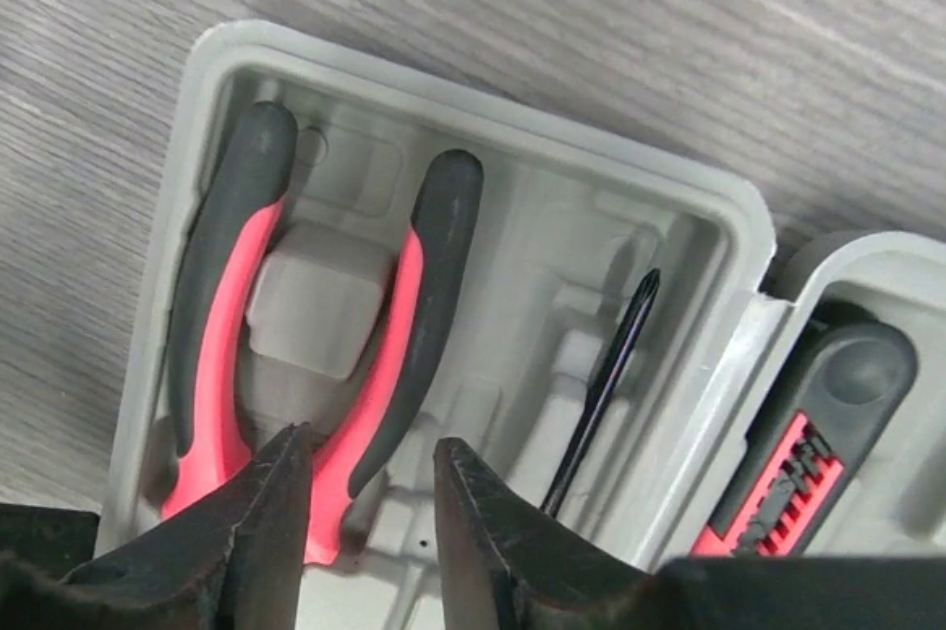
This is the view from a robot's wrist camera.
(1) quick check: the pliers seen at <245, 198> left or right of the tool tip
Solution: left
(2) How far forward of the tool tip is the pliers seen at <245, 198>, along the tool axis, in cm? Digits only.
Solution: 3.5
